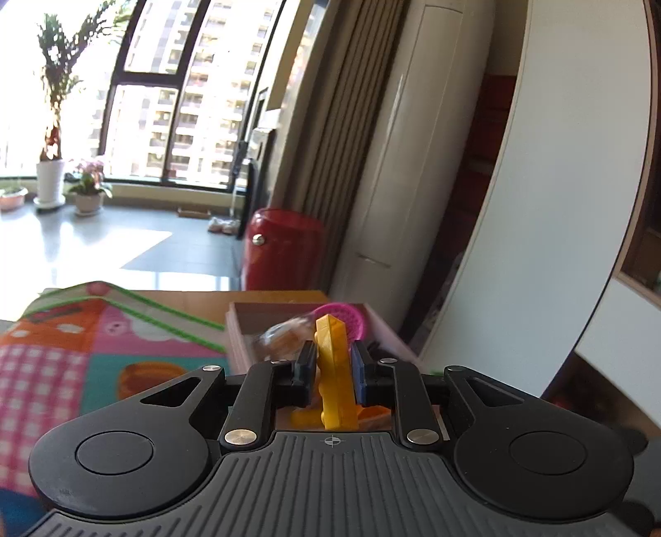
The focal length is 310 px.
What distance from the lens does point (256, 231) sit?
90.2 cm

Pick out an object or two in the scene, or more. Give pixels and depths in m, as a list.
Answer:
- yellow toy (333, 372): 0.124 m

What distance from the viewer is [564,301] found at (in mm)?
589

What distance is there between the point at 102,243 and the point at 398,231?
1768 mm

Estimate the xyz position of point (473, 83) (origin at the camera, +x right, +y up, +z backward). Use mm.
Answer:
(500, 675, -873)

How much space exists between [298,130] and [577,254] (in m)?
0.97

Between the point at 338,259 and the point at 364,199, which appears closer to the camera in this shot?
the point at 364,199

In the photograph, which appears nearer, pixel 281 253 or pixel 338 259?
pixel 281 253

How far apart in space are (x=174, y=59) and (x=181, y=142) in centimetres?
80.1

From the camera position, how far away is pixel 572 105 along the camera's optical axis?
0.53 meters

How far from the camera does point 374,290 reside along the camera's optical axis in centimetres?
114.5

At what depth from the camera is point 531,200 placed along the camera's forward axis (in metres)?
0.68

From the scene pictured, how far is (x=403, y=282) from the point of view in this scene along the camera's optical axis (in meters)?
1.15

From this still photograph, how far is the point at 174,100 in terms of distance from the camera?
2.16m

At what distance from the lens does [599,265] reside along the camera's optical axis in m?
0.51

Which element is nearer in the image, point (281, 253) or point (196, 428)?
point (196, 428)

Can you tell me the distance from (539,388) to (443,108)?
89.0 cm

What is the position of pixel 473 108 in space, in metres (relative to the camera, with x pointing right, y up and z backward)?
(0.513, 0.603, -0.939)
